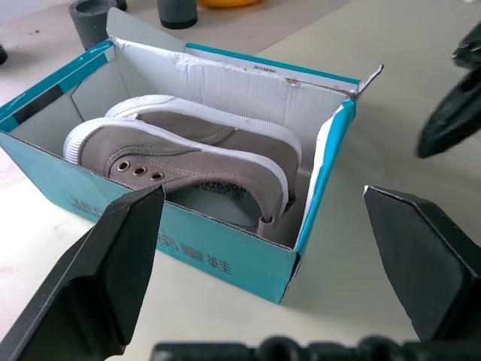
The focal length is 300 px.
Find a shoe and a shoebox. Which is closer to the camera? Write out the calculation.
Shoe: pixel (131, 152), depth ~ 19.8 cm
Shoebox: pixel (143, 62), depth ~ 26.3 cm
Compare the depths: 19.8 < 26.3
Answer: shoe
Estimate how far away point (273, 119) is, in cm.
24.8
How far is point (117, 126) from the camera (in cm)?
20.5
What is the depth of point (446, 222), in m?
0.071
